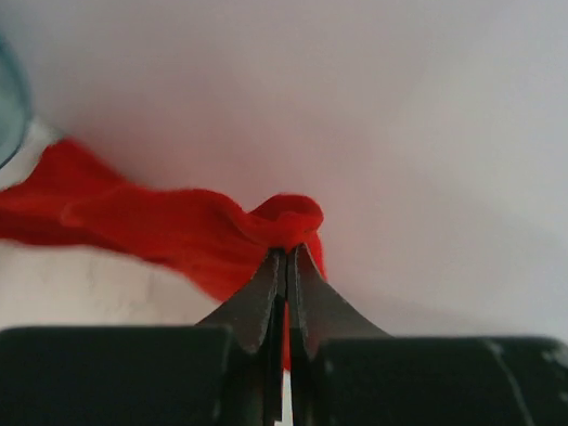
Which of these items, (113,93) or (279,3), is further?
(113,93)

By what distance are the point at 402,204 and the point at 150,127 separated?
0.293 meters

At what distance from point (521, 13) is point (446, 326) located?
1.852ft

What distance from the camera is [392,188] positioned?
1.492ft

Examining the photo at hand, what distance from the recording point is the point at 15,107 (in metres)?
0.374

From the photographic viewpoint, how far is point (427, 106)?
0.354m

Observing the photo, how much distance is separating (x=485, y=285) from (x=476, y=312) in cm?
9.2

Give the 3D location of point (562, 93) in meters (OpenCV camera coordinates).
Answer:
(0.212, -0.091, 0.314)

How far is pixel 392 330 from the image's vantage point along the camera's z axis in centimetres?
79.2

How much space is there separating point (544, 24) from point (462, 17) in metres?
0.054

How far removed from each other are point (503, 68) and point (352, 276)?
404 millimetres

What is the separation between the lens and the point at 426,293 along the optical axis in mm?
638

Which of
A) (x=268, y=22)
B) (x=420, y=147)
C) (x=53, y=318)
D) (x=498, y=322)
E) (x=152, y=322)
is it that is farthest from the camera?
(x=498, y=322)

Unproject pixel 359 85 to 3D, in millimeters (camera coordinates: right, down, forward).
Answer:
(63, -108, 353)

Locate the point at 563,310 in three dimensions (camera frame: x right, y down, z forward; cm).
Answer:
(39.0, 13.6, 58.5)

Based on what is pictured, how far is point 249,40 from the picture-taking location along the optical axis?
34.2cm

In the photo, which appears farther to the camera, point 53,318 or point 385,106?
point 53,318

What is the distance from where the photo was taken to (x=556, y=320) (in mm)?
613

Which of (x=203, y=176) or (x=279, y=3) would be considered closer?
(x=279, y=3)

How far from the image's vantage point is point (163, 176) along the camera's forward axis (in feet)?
1.779

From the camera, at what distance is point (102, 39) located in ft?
1.241

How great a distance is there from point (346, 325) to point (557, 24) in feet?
0.980

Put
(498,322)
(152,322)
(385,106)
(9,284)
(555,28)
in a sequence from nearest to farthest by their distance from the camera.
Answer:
(555,28), (385,106), (9,284), (152,322), (498,322)
